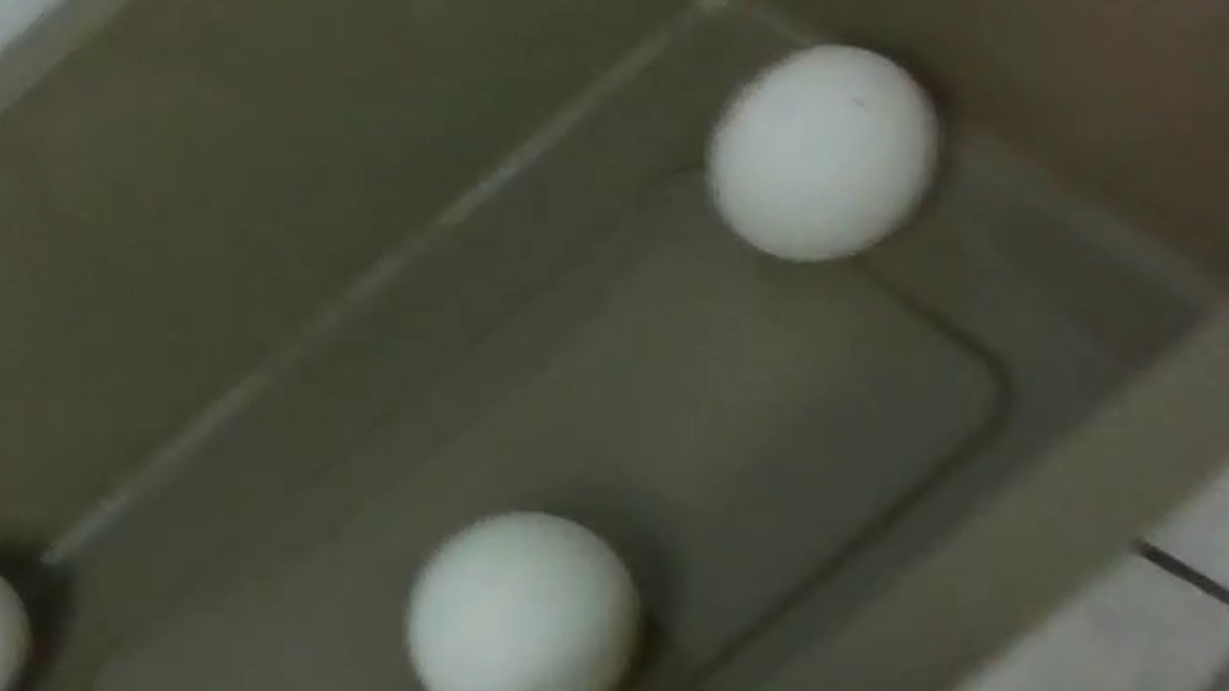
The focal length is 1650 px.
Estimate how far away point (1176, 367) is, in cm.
16.7
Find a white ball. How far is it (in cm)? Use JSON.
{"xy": [828, 127], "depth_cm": 27.6}
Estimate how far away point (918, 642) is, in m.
0.164
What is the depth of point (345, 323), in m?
0.324
